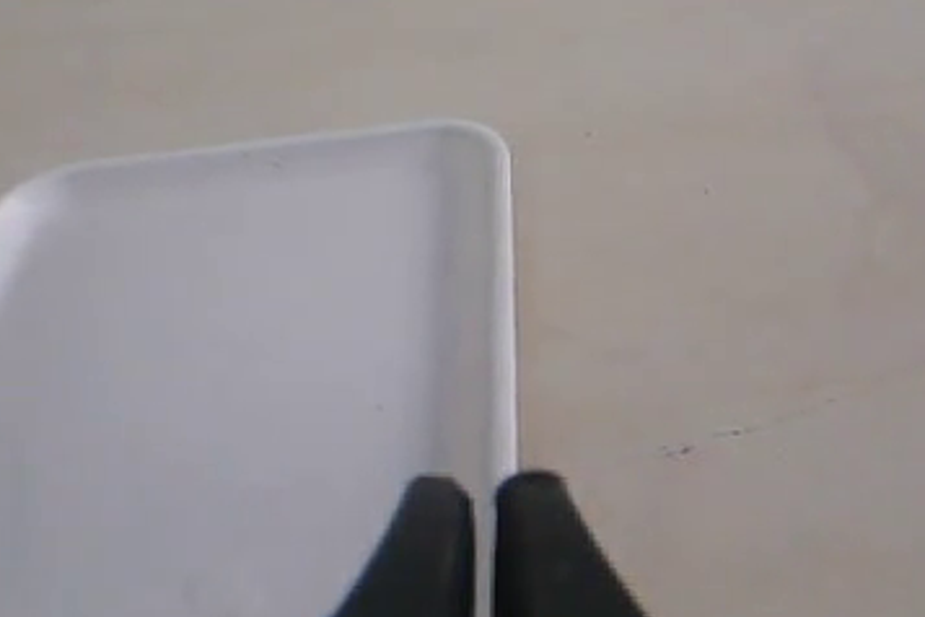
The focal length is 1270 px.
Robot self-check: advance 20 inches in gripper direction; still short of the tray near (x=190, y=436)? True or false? false
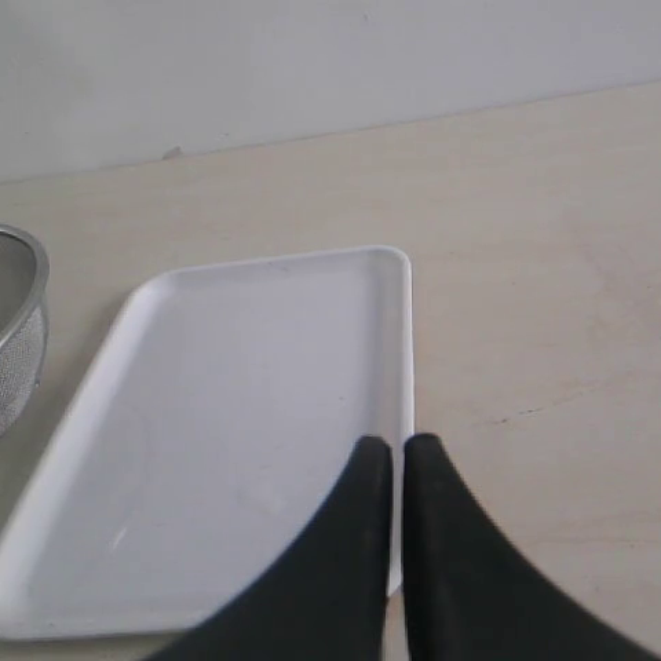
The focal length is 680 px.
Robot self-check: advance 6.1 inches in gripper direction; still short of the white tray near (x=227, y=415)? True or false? true
